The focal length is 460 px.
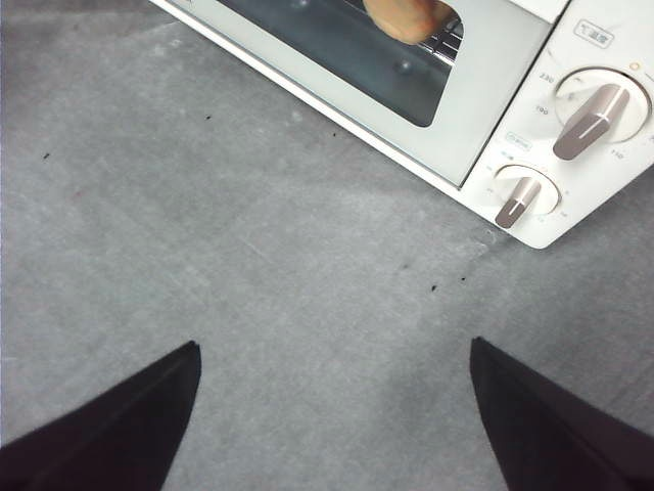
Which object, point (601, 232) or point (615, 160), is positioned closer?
point (615, 160)

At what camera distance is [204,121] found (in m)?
0.36

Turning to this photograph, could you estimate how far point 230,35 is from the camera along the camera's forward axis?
1.129ft

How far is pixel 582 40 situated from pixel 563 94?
0.084ft

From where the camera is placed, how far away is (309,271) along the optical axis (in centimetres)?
32.0

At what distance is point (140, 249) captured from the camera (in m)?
0.32

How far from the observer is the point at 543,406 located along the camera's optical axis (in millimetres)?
86

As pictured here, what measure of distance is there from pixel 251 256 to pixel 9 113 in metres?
0.23

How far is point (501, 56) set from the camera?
0.20 m

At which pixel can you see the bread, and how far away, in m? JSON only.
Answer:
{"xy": [407, 16], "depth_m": 0.254}

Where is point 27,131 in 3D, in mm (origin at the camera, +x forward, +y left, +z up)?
(354, 236, 86)

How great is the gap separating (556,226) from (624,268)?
0.10 m

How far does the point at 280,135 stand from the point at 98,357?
0.20 metres

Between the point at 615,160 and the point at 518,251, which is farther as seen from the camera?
the point at 518,251

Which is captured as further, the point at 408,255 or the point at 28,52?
the point at 28,52

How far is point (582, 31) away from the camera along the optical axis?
0.17 meters

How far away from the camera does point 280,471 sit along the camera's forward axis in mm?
277

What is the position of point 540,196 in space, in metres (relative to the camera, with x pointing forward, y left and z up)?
(0.251, -0.111, 0.026)
